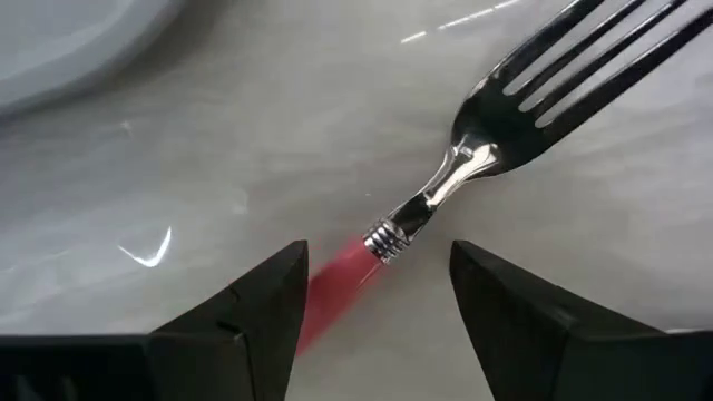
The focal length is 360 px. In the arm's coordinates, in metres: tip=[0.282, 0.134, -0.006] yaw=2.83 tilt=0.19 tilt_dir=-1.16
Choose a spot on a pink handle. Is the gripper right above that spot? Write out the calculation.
Pink handle: pixel (338, 283)
Going straight down, the gripper lands at: (391, 261)
Offset right in the image ≈ -0.016 m
Offset up in the image ≈ -0.005 m
Image right, in the arm's axes = (cos(yaw), sin(yaw)) = (cos(2.83), sin(2.83)) = (-0.952, 0.307)
Image up, in the arm's axes = (-sin(yaw), cos(yaw)) = (-0.307, -0.952)
Move = offset right × image right + offset up × image up = -0.016 × (-0.952, 0.307) + (-0.005) × (-0.307, -0.952) = (0.017, 0.000) m
Goal = tip + move = (0.282, 0.134) + (0.017, 0.000) = (0.299, 0.134) m
Length of the move = √(0.017² + 0.000²) = 0.017 m
Lined up (within 0.02 m)? 0.017 < 0.02, so yes
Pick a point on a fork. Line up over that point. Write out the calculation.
Fork: pixel (498, 139)
Going straight down, the gripper lands at: (391, 261)
Offset right in the image ≈ 0.027 m
Offset up in the image ≈ 0.036 m
Image right, in the arm's axes = (cos(yaw), sin(yaw)) = (cos(2.83), sin(2.83)) = (-0.952, 0.307)
Image up, in the arm's axes = (-sin(yaw), cos(yaw)) = (-0.307, -0.952)
Move = offset right × image right + offset up × image up = 0.027 × (-0.952, 0.307) + 0.036 × (-0.307, -0.952) = (-0.037, -0.026) m
Goal = tip + move = (0.282, 0.134) + (-0.037, -0.026) = (0.245, 0.108) m
Length of the move = √((-0.037)² + (-0.026)²) = 0.045 m
Lined up already (within 0.02 m)? 0.045 ≥ 0.02, so no
